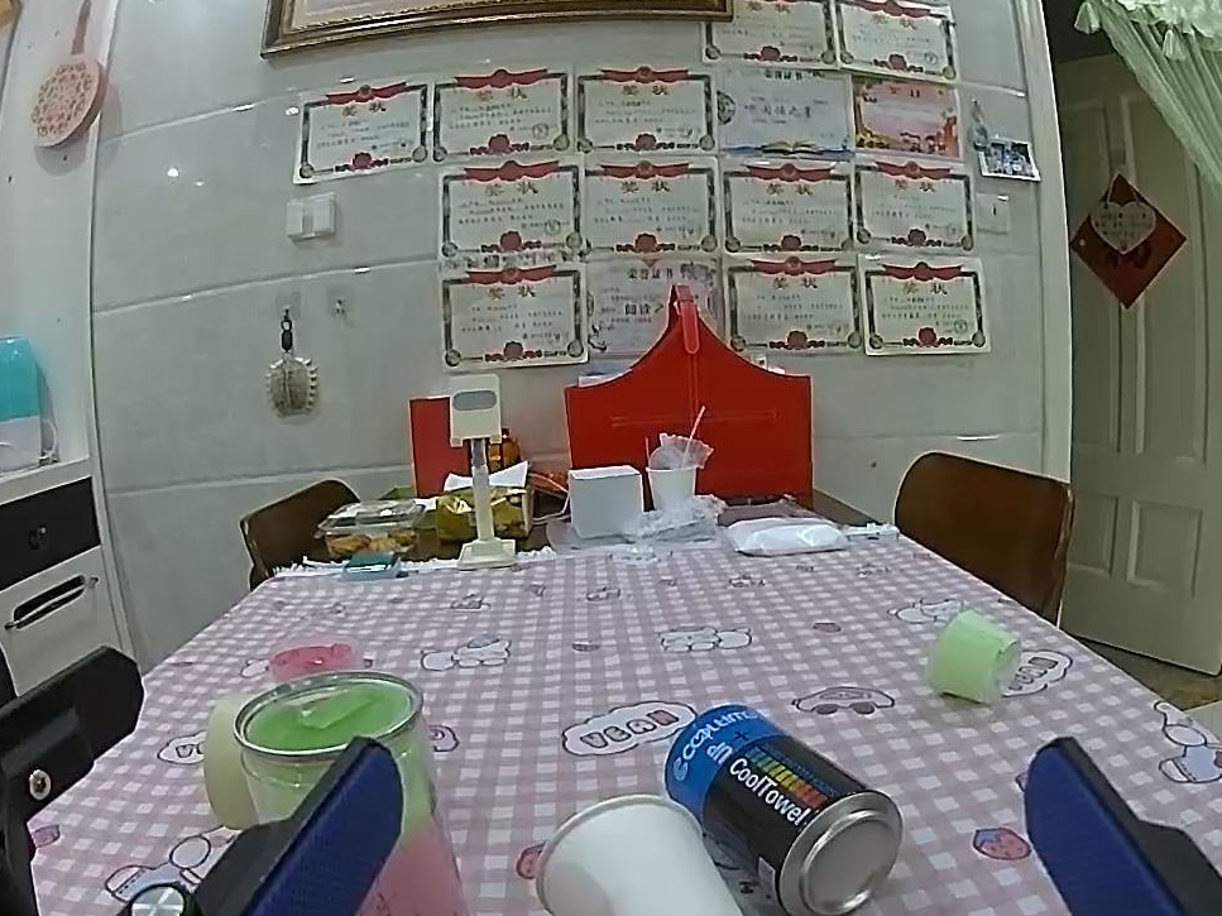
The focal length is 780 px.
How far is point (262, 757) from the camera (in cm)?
20.9
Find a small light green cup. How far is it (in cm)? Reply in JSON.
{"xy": [977, 656], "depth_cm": 50.2}
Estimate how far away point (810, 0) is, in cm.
136.3
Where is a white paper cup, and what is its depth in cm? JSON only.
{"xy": [633, 883], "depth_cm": 26.1}
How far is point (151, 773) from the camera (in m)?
0.42
